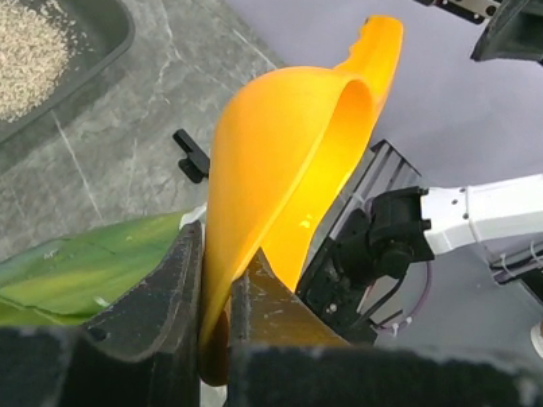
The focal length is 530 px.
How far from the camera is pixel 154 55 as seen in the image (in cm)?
69.9

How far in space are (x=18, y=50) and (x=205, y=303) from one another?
582mm

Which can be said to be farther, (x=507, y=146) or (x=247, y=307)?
(x=507, y=146)

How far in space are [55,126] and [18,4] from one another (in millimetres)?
170

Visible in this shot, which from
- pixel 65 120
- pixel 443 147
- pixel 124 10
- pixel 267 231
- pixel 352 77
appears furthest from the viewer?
pixel 443 147

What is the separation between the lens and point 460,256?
2.944ft

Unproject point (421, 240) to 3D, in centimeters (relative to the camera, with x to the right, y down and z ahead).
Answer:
(16.7, 4.1, 60.3)

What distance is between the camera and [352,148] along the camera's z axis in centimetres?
20.0

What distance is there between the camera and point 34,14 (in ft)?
1.99

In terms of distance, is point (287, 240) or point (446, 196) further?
point (446, 196)

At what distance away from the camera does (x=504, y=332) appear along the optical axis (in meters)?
0.87

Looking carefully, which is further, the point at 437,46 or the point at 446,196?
the point at 437,46

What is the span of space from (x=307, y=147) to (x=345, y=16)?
2.477 ft

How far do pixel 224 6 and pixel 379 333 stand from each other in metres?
0.56

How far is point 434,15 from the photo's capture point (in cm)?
76.3

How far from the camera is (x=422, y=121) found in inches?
34.49

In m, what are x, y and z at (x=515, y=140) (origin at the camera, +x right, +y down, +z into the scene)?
(0.377, -0.098, 0.827)

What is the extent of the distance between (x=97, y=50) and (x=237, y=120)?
1.817 ft

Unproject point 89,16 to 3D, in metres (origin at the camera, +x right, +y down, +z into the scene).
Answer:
(-0.228, -0.234, 0.638)

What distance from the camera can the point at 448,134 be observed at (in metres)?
0.87

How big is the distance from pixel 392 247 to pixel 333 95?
0.49m

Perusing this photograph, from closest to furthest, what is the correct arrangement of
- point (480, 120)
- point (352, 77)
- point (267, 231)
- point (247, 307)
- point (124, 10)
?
point (247, 307)
point (267, 231)
point (352, 77)
point (124, 10)
point (480, 120)

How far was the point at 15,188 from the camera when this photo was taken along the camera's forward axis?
1.660 feet
